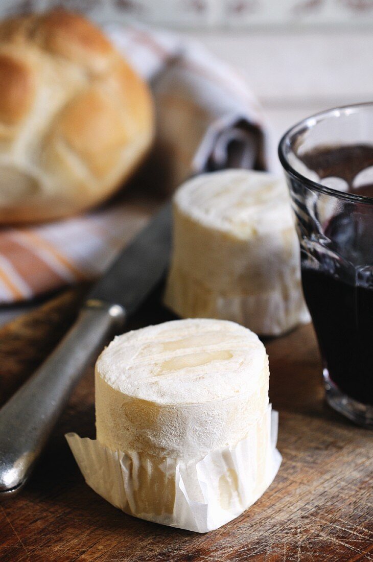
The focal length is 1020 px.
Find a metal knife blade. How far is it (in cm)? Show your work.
Position in the image: (138, 265)
Edge pixels: (111, 302), (170, 203)
Span in the image = sqrt((170 - 111)**2 + (302 - 203)**2) = 115 px
Physical span ~ 4.3 cm
Distance from the camera = focal length * physical span / span in the image = 1020 * 4.3 / 115 = 38.1 cm
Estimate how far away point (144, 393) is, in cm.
27.2
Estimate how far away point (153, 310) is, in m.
0.379
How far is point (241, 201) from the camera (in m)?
0.358
